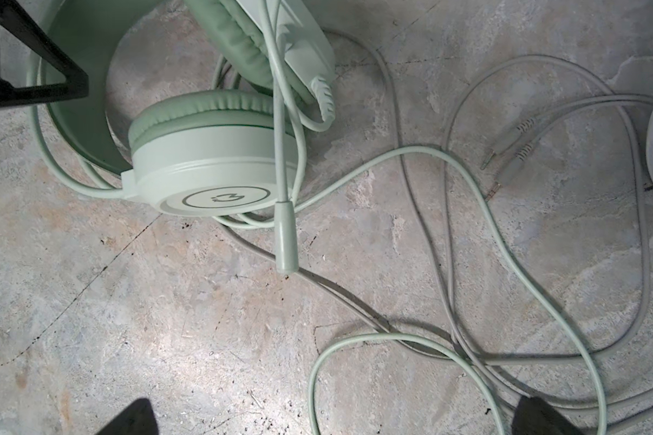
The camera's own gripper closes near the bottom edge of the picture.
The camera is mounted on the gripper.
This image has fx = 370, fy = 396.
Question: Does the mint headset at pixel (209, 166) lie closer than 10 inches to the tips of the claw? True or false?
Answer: True

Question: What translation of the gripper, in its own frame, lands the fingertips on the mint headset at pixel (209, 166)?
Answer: 2.4 inches left, then 0.8 inches up, then 4.6 inches forward

